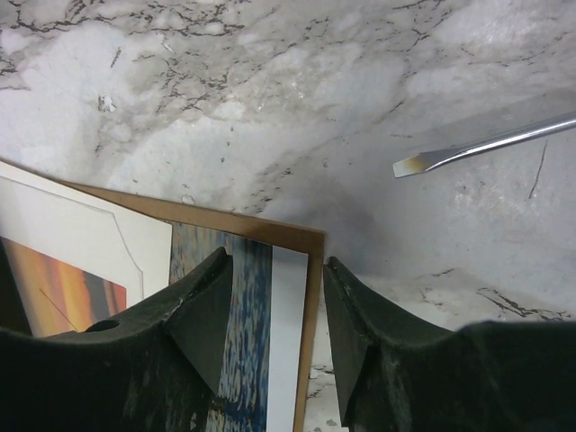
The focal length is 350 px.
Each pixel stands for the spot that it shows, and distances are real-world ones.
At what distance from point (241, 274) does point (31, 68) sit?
131mm

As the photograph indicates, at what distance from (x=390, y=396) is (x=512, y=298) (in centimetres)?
10.2

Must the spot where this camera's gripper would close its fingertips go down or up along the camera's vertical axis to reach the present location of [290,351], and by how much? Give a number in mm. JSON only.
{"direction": "down", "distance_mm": 48}

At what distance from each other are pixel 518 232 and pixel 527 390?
0.112 m

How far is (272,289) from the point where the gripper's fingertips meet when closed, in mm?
22

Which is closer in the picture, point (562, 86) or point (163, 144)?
point (562, 86)

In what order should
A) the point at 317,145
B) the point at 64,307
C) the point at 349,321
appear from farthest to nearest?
the point at 64,307
the point at 317,145
the point at 349,321

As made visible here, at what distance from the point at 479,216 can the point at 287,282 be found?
0.083m

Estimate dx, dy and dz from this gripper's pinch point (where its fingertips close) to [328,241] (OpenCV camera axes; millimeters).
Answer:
(21, -10, -1)

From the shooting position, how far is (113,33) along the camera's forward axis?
0.136 m

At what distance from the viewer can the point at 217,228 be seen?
160 mm

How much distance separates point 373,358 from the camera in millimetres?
68

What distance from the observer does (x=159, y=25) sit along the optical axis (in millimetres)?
130

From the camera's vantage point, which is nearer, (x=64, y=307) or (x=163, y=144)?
(x=163, y=144)

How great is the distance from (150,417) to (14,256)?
0.193 meters

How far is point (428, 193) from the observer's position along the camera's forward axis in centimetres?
12.8

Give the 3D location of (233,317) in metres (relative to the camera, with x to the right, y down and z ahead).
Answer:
(-0.029, 0.051, 0.181)

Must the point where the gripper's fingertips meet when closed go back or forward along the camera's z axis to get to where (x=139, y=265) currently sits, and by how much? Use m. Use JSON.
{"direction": "forward", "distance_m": 0.034}

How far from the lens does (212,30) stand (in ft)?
0.413

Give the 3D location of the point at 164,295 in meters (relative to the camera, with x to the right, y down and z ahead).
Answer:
(-0.036, 0.022, 0.100)

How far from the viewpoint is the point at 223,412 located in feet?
0.707

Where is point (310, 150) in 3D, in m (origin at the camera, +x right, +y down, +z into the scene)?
(0.007, -0.026, 0.134)

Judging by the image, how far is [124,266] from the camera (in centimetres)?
18.6

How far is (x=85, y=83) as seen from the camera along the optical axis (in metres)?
0.149

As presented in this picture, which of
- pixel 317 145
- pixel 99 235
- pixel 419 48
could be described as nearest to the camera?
pixel 419 48

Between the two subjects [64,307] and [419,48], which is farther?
[64,307]

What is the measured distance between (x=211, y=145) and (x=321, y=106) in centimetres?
4.8
